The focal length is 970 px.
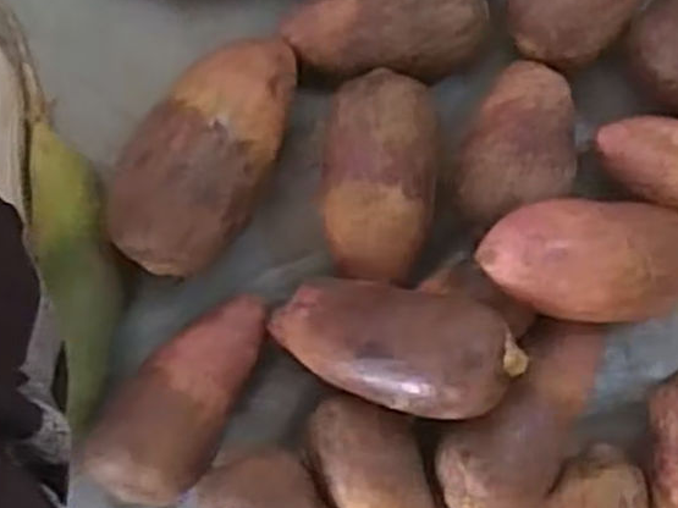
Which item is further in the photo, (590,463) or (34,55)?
(34,55)

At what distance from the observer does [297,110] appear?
65.9 cm

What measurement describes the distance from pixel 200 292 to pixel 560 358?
23.3 centimetres

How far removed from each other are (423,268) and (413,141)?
9.5 cm

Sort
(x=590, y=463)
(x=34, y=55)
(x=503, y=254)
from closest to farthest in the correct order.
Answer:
(x=503, y=254), (x=590, y=463), (x=34, y=55)

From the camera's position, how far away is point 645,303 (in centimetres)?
56.0

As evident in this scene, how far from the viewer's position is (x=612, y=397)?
635 mm

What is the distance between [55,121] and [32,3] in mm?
92

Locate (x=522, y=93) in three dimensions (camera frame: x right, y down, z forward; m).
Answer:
(0.115, -0.101, 0.603)

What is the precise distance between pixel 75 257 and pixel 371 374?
0.652 feet

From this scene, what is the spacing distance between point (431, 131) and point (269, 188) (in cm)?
12.3

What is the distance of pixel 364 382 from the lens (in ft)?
1.788

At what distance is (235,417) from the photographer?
0.623 m

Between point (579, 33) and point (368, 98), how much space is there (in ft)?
0.476

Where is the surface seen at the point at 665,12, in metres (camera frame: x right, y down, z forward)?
(0.212, -0.157, 0.620)

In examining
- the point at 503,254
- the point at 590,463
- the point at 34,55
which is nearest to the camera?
the point at 503,254

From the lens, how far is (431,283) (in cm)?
61.1

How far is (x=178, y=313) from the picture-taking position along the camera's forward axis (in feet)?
2.068

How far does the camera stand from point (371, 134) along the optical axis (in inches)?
22.92

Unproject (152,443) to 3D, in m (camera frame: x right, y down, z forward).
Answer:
(-0.104, 0.107, 0.551)

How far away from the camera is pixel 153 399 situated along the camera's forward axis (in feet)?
1.839

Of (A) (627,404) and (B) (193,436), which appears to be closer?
(B) (193,436)

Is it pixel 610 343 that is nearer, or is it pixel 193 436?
pixel 193 436
